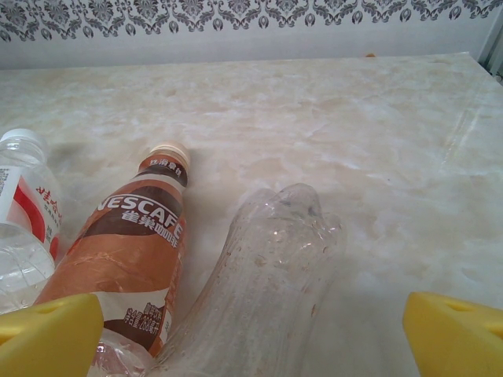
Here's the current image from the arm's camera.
Does the white-capped bottle seen at (23, 212) lie within pixel columns 0 to width / 2?
Yes
To push the white-capped bottle seen at (23, 212) closer to the brown coffee bottle seen at (137, 251), which way in the camera image should the gripper shove it, left or right?
Right
